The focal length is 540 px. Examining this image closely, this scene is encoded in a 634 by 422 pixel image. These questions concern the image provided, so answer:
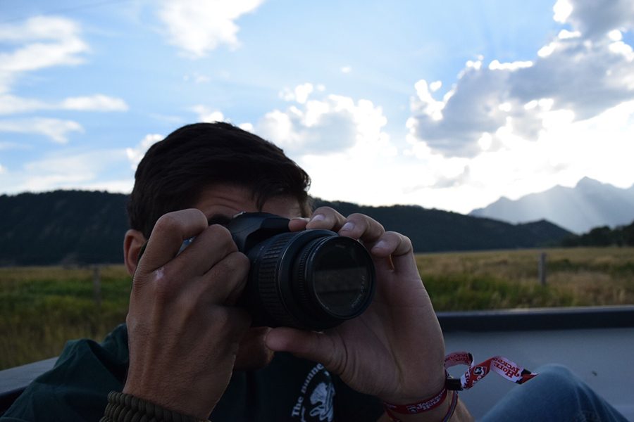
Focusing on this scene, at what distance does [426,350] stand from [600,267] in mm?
21705

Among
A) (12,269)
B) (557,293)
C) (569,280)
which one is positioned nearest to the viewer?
(557,293)

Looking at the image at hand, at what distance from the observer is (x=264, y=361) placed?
1.63 m

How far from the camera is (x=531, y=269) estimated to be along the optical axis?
20.1 meters

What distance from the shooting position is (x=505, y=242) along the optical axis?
55.2 m

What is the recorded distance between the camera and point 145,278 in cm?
114

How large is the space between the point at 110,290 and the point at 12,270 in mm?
26472

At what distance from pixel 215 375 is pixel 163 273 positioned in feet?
0.78

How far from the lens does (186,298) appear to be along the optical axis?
1.13 metres

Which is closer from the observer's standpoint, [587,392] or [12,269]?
[587,392]

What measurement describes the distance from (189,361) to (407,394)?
72 centimetres

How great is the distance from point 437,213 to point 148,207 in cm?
785

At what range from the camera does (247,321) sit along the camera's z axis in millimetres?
1237

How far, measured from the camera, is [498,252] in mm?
50500

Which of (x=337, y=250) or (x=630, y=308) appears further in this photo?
(x=630, y=308)

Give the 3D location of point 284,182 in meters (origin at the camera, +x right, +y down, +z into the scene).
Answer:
(-0.11, -0.10, 1.92)

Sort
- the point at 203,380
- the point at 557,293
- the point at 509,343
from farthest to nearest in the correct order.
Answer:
1. the point at 557,293
2. the point at 509,343
3. the point at 203,380

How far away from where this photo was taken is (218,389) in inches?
45.1

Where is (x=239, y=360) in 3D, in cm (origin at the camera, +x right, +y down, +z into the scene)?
(-23, 44, 158)

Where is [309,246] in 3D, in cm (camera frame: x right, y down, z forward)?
(-2, 8, 115)

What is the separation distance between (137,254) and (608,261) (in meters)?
24.3

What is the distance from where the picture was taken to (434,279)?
10.1 meters

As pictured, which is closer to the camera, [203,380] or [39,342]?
[203,380]
